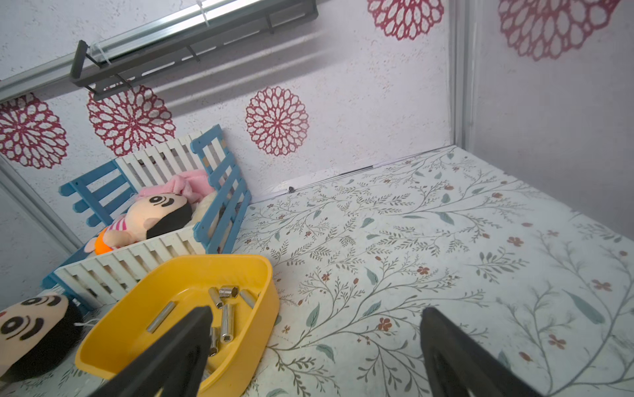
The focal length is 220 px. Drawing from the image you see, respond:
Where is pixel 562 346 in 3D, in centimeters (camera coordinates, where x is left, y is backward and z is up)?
(-22.6, -20.1, -12.8)

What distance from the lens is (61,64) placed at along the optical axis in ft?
1.58

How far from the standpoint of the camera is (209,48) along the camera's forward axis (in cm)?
42.6

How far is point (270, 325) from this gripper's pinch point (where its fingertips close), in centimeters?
22.1

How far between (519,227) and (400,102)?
385mm

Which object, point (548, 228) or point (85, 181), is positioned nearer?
point (548, 228)

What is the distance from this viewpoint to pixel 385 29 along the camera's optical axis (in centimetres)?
51.7

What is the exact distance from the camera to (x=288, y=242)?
44.2 cm

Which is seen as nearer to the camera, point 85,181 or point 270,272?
point 270,272

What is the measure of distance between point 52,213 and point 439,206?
105.3 cm

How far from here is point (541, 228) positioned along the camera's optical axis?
0.30 metres

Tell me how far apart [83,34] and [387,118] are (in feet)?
2.39

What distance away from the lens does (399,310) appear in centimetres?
27.0

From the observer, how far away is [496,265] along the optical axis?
28.0 cm

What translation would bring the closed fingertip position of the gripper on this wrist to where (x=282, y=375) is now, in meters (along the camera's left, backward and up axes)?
(0.036, -0.153, -0.139)

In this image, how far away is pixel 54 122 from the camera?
57.1cm

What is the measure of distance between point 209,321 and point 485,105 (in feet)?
2.09

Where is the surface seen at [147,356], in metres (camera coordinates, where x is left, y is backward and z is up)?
(0.051, -0.068, -0.046)

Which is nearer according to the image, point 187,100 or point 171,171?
point 187,100

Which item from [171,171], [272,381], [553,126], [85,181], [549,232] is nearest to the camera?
[272,381]

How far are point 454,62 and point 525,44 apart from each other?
159 mm

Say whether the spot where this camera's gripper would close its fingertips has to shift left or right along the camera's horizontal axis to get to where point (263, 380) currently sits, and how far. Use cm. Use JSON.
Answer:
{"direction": "left", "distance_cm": 5.8}

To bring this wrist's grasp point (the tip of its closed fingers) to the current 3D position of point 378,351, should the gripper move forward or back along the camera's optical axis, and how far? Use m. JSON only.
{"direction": "forward", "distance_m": 0.145}

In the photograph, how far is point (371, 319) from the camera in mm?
270

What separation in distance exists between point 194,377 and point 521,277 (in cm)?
33.8

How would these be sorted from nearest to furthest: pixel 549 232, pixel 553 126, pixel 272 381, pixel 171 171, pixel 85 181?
pixel 272 381 < pixel 549 232 < pixel 553 126 < pixel 85 181 < pixel 171 171

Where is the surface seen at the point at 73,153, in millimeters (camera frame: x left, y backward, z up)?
(659, -605, 105)
